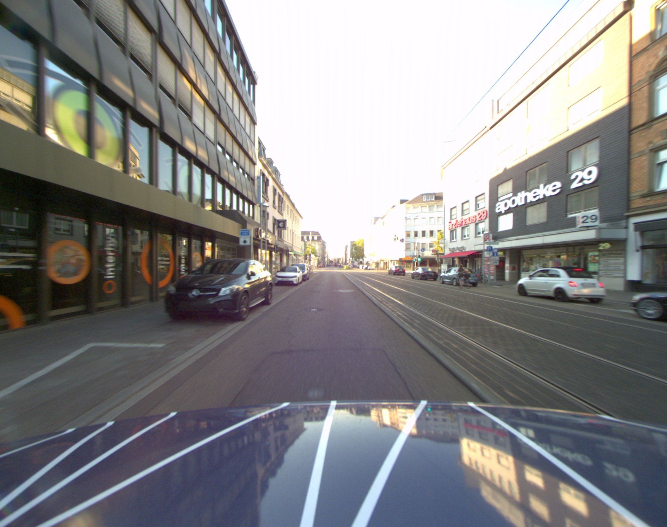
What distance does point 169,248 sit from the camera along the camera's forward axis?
11.2m

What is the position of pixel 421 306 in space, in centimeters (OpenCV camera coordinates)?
(329, 161, 993)

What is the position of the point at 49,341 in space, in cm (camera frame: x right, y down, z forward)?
(-598, 164, 559)

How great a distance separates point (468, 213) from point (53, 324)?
117 feet

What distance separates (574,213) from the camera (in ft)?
59.4

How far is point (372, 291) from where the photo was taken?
15.4 metres

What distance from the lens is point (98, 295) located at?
8.56m

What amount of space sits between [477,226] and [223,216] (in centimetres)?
2772

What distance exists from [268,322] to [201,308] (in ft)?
6.63

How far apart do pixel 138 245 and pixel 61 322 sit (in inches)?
133

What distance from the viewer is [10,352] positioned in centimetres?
491

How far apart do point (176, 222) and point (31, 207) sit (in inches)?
129

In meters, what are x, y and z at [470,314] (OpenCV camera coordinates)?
(4.38, 1.62, 8.47)

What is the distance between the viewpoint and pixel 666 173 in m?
13.5

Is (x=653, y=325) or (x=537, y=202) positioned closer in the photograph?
(x=653, y=325)

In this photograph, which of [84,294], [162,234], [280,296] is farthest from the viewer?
[280,296]

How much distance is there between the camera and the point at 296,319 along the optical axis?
815cm

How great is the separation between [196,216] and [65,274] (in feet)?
14.0

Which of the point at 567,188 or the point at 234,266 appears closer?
the point at 234,266

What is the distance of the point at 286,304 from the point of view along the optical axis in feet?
37.1

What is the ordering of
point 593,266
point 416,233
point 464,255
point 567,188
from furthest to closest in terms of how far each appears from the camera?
point 416,233 > point 464,255 > point 567,188 > point 593,266

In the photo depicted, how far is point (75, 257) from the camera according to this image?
7.06 meters

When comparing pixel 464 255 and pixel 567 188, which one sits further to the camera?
pixel 464 255
